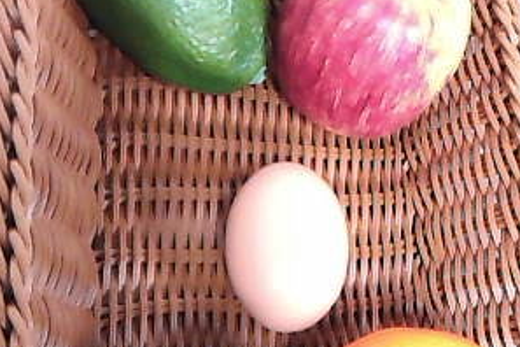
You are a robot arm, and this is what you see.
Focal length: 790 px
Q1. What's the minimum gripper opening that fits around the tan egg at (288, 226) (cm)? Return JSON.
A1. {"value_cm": 4.3}

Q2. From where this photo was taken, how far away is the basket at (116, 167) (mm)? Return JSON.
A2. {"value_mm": 296}

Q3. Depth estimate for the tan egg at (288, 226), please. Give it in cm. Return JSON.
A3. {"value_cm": 26.9}

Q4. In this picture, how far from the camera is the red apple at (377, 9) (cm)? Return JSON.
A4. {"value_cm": 27.2}

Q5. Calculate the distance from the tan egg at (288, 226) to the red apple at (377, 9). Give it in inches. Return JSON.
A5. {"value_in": 3.2}

